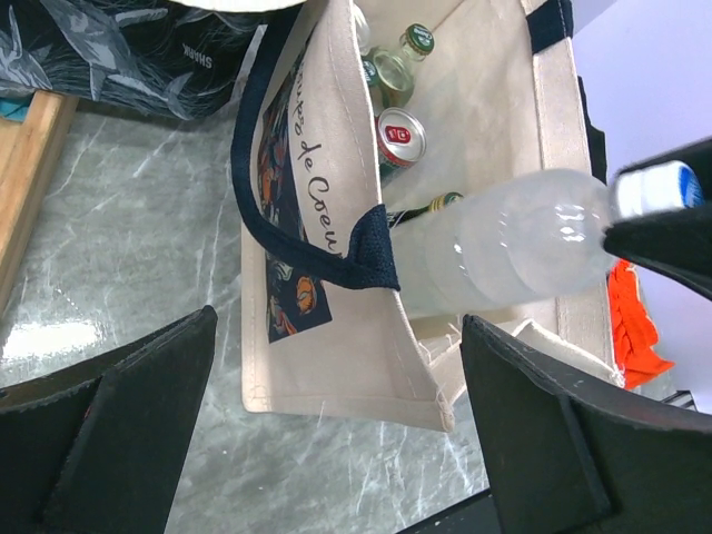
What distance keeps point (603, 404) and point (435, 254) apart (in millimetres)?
171

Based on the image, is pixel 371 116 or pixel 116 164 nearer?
pixel 371 116

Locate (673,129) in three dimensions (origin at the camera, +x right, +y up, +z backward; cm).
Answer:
(54.6, 24.0, -73.7)

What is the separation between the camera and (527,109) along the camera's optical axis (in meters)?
0.31

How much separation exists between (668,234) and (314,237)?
0.17 meters

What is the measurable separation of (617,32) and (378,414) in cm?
91.3

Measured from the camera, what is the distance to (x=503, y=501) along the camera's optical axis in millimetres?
104

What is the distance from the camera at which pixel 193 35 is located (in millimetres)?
303

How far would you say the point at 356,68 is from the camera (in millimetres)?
205

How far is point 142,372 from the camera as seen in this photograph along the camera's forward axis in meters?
0.10

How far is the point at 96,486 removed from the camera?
0.274ft

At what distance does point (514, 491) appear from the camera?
0.10m

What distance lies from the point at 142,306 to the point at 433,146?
29.4cm

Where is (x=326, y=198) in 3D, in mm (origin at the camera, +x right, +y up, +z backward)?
(-15, 39, -239)

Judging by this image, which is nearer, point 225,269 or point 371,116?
point 371,116

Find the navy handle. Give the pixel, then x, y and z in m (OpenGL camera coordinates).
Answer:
(294,253), at (-0.030, 0.008, -0.218)

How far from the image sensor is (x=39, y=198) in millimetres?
331

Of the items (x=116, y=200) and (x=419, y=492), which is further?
(x=419, y=492)

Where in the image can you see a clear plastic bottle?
(512,247)

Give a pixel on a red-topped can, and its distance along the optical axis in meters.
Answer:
(401, 136), 0.371 meters
